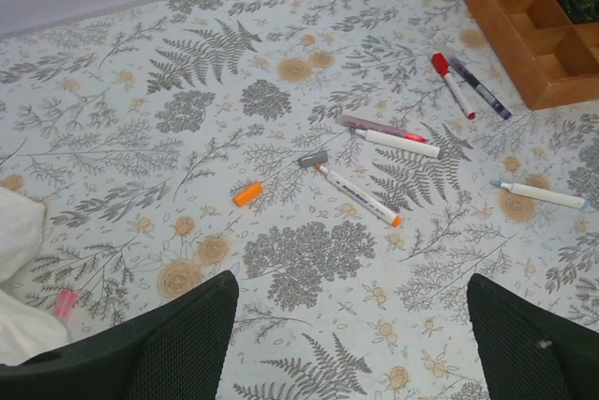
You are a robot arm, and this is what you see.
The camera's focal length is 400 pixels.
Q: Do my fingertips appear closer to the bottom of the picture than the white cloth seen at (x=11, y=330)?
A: Nope.
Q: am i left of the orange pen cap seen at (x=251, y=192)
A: nope
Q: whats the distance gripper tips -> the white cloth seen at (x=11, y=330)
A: Around 31.2 cm to the white cloth seen at (x=11, y=330).
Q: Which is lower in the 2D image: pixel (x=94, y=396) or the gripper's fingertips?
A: Pixel (x=94, y=396) is lower in the 2D image.
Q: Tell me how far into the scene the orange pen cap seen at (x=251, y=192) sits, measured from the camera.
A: Around 41.3 cm.
